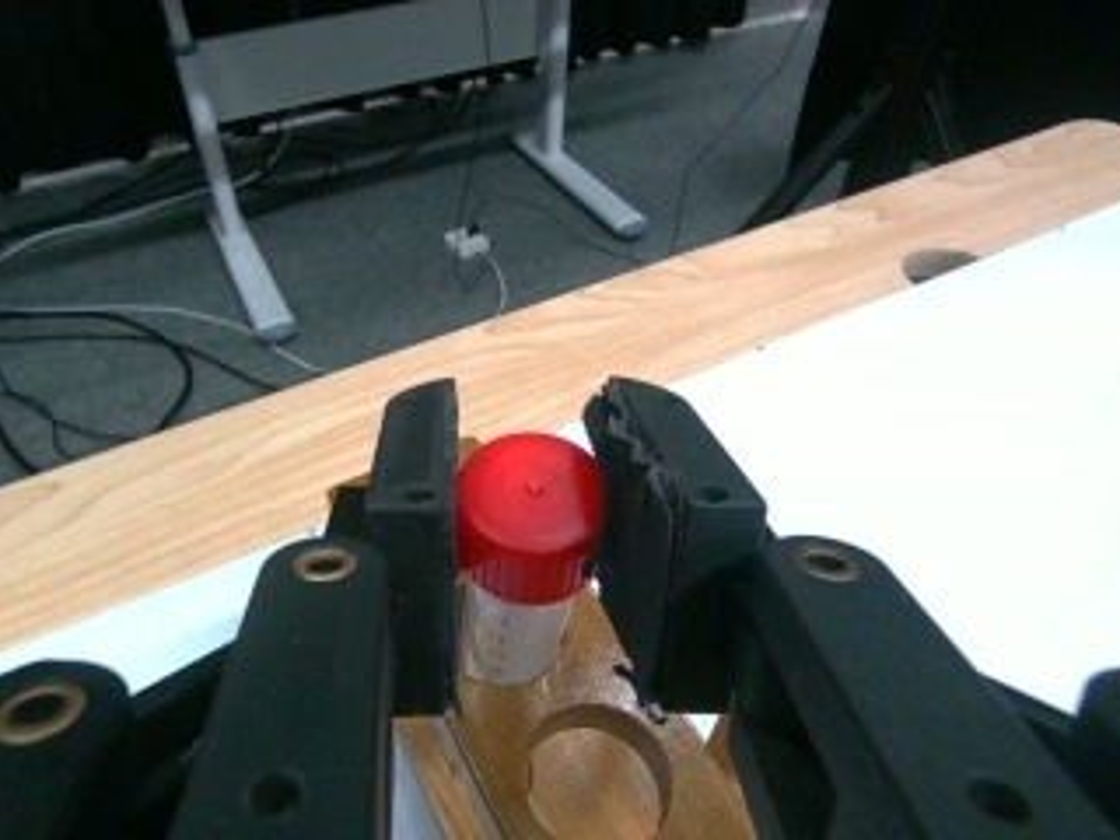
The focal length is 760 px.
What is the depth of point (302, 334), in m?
1.362
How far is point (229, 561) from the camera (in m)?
0.275
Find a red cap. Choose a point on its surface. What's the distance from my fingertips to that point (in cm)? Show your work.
Where the fingertips would meet: pixel (523, 471), depth ≈ 11.4 cm
Red cap: pixel (526, 481), depth ≈ 9.5 cm
Ahead = object depth - fingertip depth = 9.5 - 11.4 = -1.9 cm
Right of the fingertips ≈ -0.1 cm
Down from the fingertips ≈ 0.0 cm
Total distance = √(ahead² + right² + down²) = √((-1.9)² + (-0.1)² + 0.0²) = 1.9 cm
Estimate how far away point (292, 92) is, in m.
1.489
